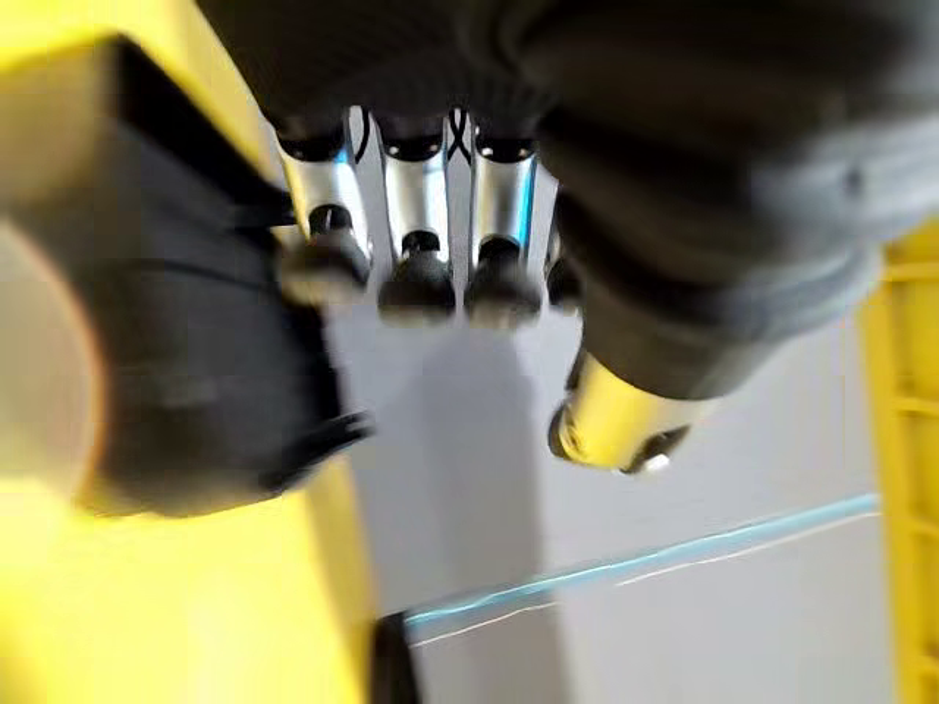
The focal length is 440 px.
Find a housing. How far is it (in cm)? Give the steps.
Location: (178, 338)
Opposite edges: (102, 40), (237, 505)
Apparent size = √((237 - 102)² + (505 - 40)²) = 484 px
True size ≈ 14.0 cm
Distance = focal length × true size / apparent size = 440 × 14.0 / 484 = 12.7 cm
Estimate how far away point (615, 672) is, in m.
0.793
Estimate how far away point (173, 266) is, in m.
0.128
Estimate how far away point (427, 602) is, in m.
0.696
